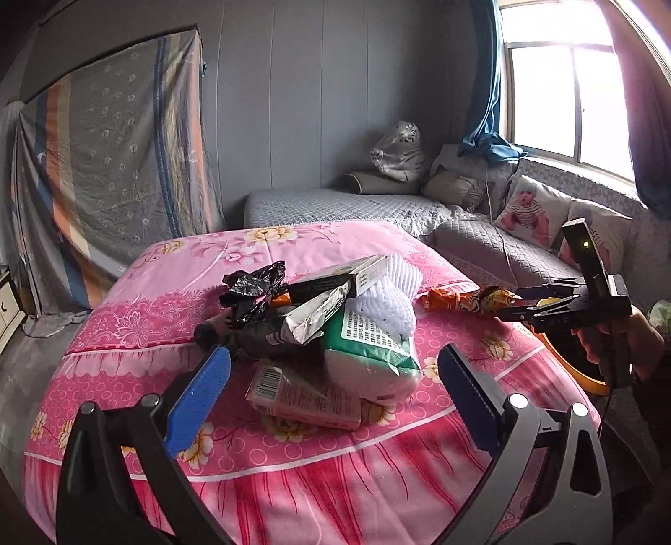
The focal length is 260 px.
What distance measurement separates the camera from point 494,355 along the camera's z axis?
255mm

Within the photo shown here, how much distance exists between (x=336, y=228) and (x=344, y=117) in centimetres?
162.9

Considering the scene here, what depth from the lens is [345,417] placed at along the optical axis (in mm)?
189

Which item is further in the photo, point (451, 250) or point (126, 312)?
point (451, 250)

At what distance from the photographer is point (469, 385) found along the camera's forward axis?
7.9 cm

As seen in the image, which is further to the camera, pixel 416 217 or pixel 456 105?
pixel 456 105

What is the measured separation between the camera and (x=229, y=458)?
15.8 cm

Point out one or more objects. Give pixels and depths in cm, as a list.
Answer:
- flat pink pack (302,398): 19.6 cm
- green-and-white packet (373,352): 20.0 cm
- crumpled black bag (251,289): 24.3 cm

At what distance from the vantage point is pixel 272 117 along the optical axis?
163.0cm

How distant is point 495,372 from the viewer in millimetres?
233

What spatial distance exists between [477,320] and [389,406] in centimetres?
18.7

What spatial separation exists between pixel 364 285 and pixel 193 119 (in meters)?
1.415

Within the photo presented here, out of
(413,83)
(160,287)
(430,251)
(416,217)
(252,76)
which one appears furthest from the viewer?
(413,83)

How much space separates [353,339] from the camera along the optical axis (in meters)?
0.208

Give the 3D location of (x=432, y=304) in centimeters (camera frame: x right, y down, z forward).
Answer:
(13.7, 4.5, 34.7)

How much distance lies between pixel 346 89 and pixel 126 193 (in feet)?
5.773

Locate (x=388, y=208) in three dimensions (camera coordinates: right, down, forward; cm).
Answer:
(30.8, -37.2, 144.8)

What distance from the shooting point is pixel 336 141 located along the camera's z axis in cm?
188.5
